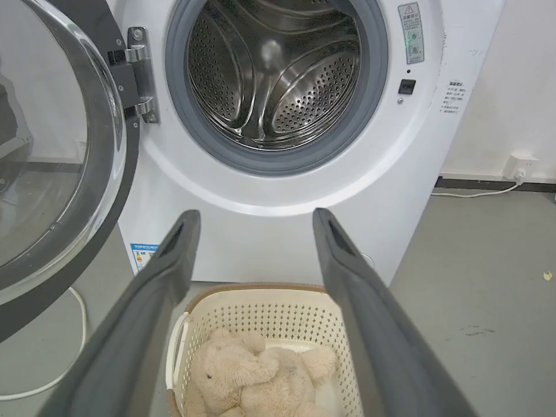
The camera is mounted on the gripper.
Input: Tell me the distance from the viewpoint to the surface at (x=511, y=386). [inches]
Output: About 21.7 inches.
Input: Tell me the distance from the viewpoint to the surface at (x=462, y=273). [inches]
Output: About 31.2 inches.
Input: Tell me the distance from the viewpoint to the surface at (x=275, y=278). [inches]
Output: About 26.2 inches.
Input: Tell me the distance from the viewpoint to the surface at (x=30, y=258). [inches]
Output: About 11.3 inches.
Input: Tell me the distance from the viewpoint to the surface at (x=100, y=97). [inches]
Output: About 10.9 inches.
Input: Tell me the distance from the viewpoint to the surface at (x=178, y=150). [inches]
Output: About 19.4 inches.
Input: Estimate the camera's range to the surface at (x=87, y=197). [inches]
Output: About 12.8 inches.
